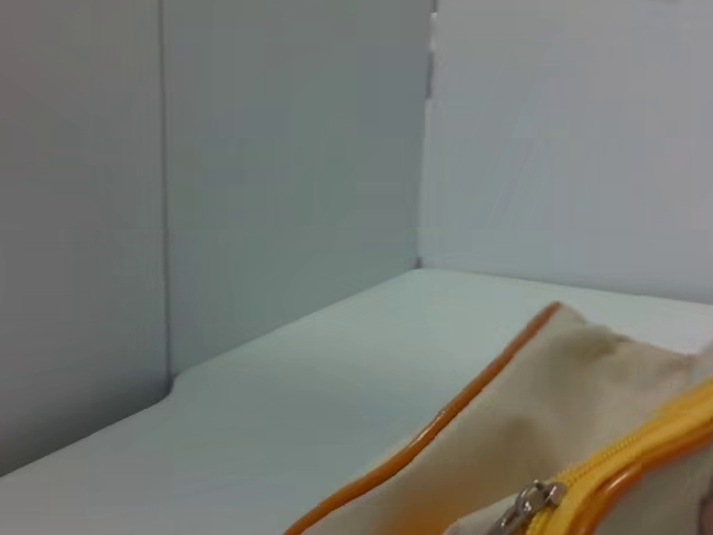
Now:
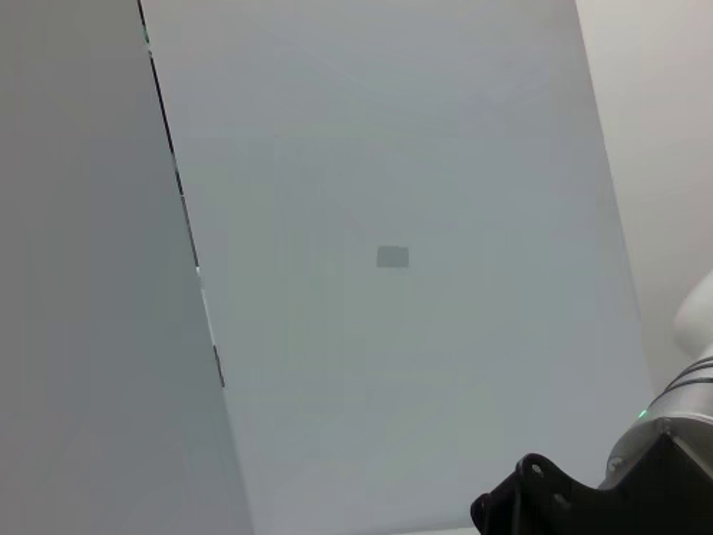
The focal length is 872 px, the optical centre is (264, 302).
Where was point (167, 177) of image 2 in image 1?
out of view
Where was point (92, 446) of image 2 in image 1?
[292, 104]
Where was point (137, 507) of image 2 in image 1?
[319, 179]
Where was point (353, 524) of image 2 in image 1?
[521, 266]
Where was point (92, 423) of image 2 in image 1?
[297, 81]
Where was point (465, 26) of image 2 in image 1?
out of view
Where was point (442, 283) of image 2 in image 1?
[708, 28]
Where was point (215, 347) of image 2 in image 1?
[431, 55]
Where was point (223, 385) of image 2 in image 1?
[428, 96]
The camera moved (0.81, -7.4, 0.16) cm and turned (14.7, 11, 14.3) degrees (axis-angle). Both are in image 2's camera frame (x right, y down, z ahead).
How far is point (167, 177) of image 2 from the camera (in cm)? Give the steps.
Same point in image 1: out of view, so can't triangulate
Depth by eye ≈ 87.0 cm
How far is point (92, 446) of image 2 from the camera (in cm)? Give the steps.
Same point in image 1: (292, 104)
Lens distortion: small
Without the rotation = (292, 104) rotated by (-14.7, -11, -14.3) degrees = (104, 348)
Parallax in y = 348 − 446 = -98 px
Pixels from centre = 348 − 302 = 46 px
Depth = (focal length × move down − pixels from centre × move ahead) / parallax = (872 × (-7.4) − 46 × 0.16) / (-98) = (-6452.8 − 7.36) / (-98) = -6460.16 / (-98) = 65.9 cm
